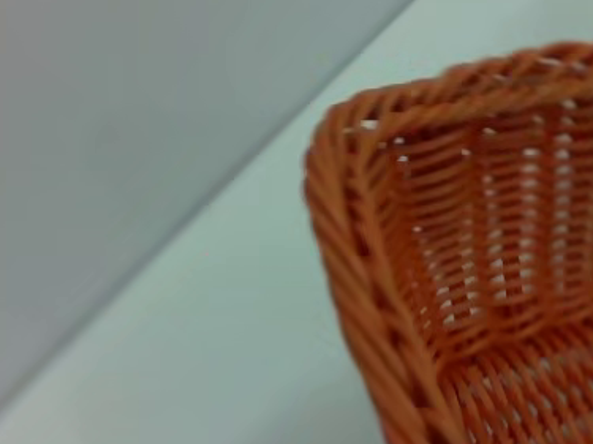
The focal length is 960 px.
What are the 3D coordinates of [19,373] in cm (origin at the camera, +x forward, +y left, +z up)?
(49.3, 14.1, -7.8)

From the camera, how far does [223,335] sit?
45.2cm

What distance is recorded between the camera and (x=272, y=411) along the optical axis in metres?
0.423

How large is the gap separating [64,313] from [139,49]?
143 mm

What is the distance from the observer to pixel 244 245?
18.65 inches

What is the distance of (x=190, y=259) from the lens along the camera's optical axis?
0.481m

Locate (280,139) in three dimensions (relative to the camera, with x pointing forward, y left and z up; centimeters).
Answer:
(51.1, 0.8, 4.4)

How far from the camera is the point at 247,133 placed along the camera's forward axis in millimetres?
509

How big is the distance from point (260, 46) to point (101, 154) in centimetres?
9.7

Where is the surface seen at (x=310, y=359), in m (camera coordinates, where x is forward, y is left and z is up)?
(0.430, -0.006, -0.062)

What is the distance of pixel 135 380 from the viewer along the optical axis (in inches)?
18.08

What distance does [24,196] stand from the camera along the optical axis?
0.452 m

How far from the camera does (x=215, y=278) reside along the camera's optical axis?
0.470 m

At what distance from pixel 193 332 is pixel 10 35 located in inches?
6.23

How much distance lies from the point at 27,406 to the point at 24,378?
19 mm

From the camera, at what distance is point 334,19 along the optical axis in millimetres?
505

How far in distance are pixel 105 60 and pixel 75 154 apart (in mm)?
48

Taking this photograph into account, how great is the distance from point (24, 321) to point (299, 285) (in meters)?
0.147
